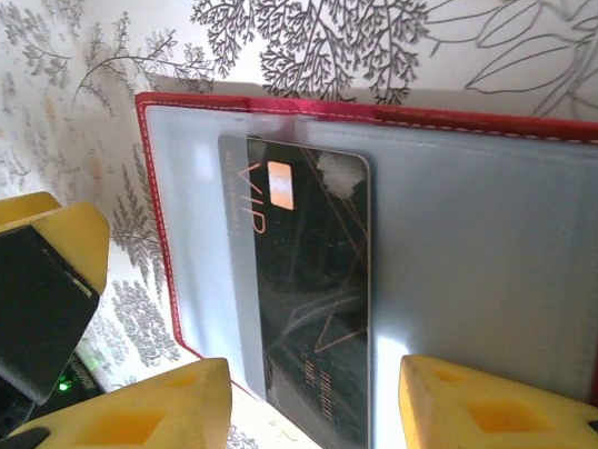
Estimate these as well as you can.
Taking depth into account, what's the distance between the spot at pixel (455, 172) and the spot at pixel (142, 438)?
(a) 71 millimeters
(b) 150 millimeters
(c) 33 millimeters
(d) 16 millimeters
a
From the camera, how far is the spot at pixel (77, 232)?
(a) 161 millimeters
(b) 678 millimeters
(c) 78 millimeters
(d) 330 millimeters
a
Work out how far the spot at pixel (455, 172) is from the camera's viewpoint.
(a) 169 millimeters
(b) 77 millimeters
b
